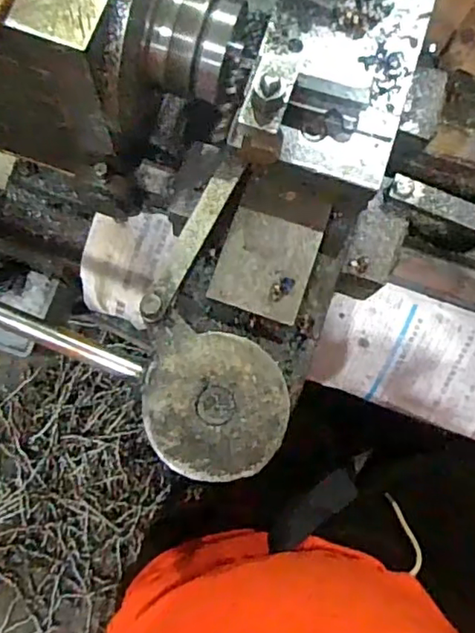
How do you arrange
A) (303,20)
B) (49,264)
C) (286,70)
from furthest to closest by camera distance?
(49,264) → (303,20) → (286,70)

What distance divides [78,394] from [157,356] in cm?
85.2

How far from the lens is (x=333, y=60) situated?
1.399 feet

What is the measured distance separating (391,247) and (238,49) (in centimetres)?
19.0

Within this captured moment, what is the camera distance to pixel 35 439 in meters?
1.207

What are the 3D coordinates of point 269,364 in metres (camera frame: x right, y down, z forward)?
(0.021, 0.032, 0.411)

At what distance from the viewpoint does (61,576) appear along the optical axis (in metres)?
1.186

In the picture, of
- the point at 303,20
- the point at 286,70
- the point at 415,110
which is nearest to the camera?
the point at 286,70

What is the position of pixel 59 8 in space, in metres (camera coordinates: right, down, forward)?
(-0.098, -0.170, 0.312)

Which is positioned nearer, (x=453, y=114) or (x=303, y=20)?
(x=303, y=20)

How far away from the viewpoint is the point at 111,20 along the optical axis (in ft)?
1.060

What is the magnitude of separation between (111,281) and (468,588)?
18.28 inches

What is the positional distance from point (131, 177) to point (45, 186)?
0.518ft

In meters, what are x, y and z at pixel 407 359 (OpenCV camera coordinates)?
(0.162, 0.040, 0.576)

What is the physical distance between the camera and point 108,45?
12.94 inches

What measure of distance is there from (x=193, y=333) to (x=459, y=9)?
0.427m

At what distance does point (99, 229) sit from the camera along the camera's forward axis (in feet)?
1.888

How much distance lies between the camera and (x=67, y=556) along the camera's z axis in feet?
3.910

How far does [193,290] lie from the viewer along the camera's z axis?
17.47 inches

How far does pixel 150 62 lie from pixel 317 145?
0.128 meters

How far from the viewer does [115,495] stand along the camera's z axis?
1186mm

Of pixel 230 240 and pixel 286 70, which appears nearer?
pixel 286 70
